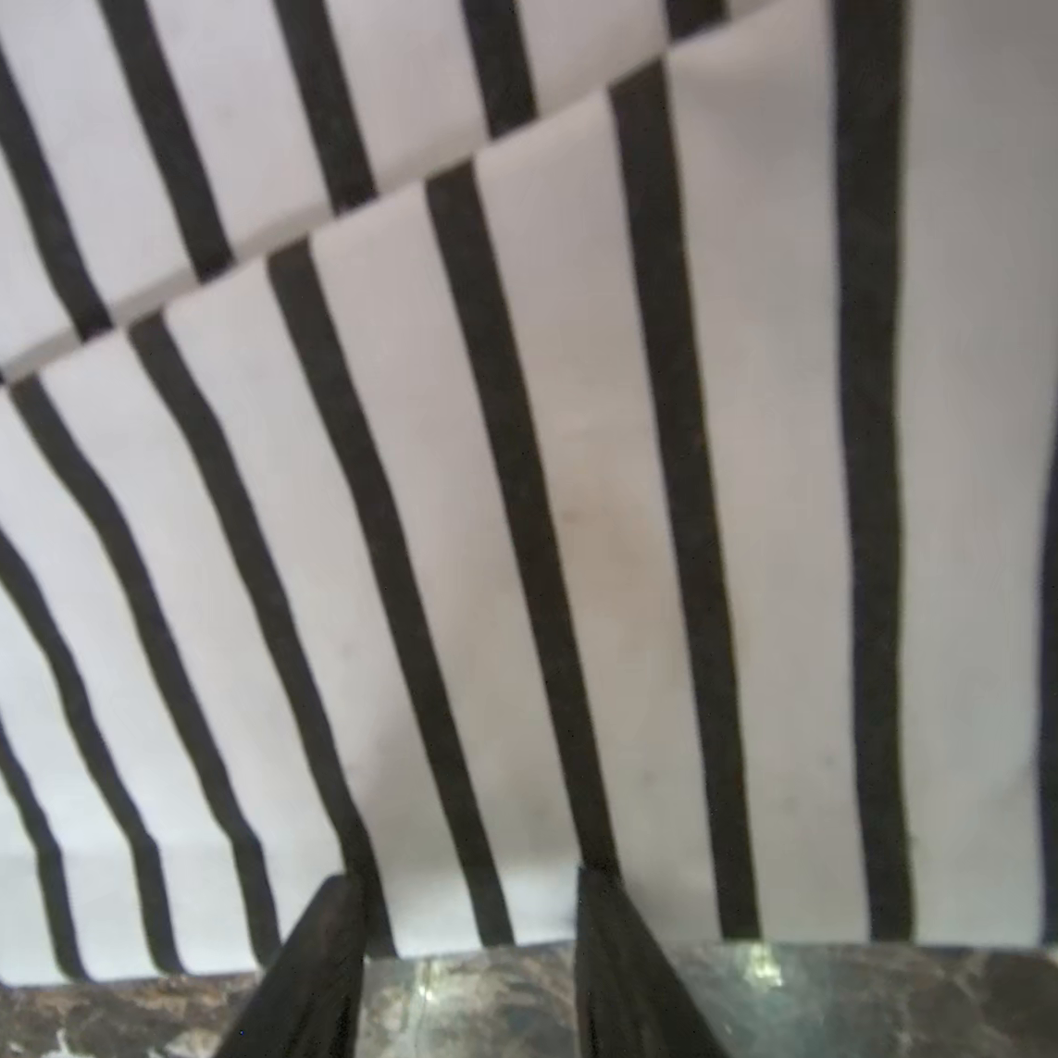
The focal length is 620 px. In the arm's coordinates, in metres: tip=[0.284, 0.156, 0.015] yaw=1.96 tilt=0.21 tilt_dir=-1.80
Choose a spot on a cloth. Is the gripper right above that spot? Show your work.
Cloth: at (447, 449)
Going straight down, the gripper lands at: (475, 884)
Gap right in the image ~ -0.004 m
Gap up in the image ~ 0.065 m
Image right, in the arm's axes = (cos(yaw), sin(yaw)) = (cos(1.96), sin(1.96)) = (-0.379, 0.925)
Image up, in the arm's axes = (-sin(yaw), cos(yaw)) = (-0.925, -0.379)
Move = gap right * image right + gap up * image up = -0.004 * (-0.379, 0.925) + 0.065 * (-0.925, -0.379) = (-0.059, -0.028) m
New position = tip + move = (0.284, 0.156) + (-0.059, -0.028) = (0.225, 0.128) m
Distance to move = sqrt((-0.059)**2 + (-0.028)**2) = 0.065 m
Lined up (within 0.02 m)? 0.065 >= 0.02, so no
